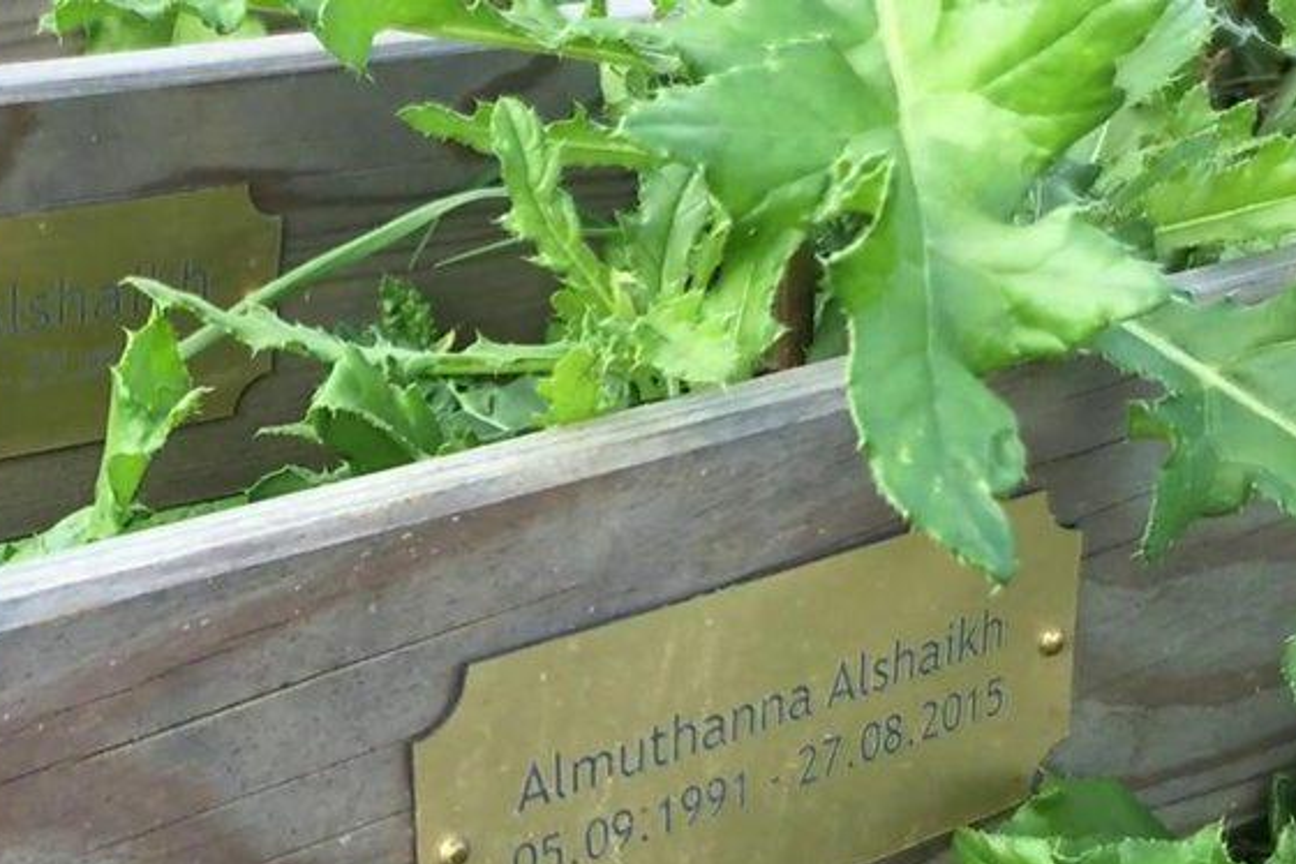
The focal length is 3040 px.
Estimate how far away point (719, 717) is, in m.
0.605
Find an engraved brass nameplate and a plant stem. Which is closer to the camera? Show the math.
Engraved brass nameplate: at (735, 754), depth ≈ 61.1 cm
Plant stem: at (347, 259), depth ≈ 74.2 cm
Compare the depths: 61.1 < 74.2
Answer: engraved brass nameplate
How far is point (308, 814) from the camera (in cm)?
56.7
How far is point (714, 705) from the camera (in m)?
0.604
